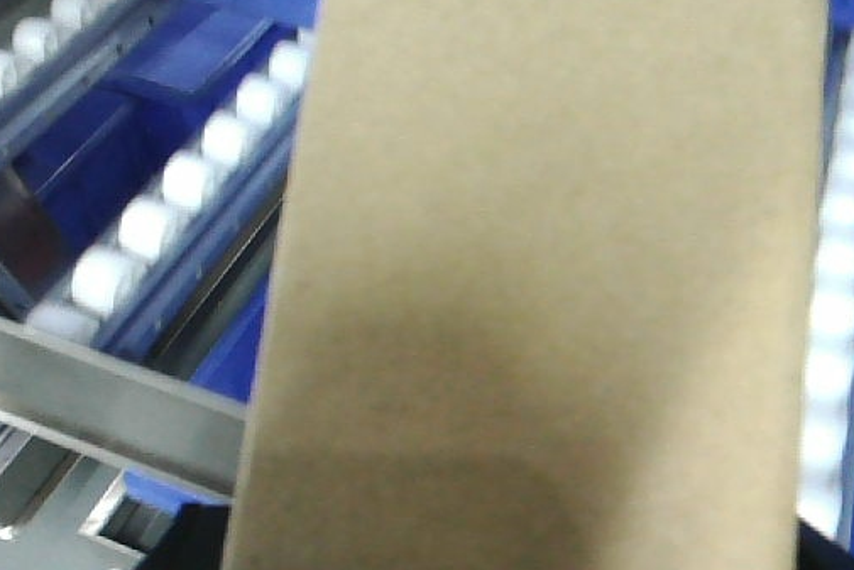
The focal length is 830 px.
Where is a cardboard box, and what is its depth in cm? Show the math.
Location: (552, 288)
Edge pixels: (264, 339), (803, 373)
Apparent size = sqrt((803 - 264)^2 + (373 - 339)^2) = 540 px
Real size: about 5.1 cm
Distance from the camera = focal length * real size / apparent size = 830 * 5.1 / 540 = 7.8 cm
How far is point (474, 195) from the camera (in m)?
0.08
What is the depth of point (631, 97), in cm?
8.0
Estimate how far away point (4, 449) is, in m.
1.00
